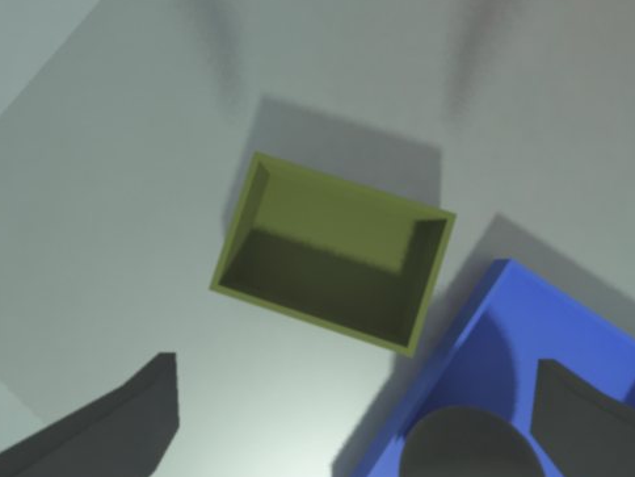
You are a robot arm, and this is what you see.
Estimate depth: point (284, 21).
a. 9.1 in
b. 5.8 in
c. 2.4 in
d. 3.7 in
a
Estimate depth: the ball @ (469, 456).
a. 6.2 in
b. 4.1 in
a
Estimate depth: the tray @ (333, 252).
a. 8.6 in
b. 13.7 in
a
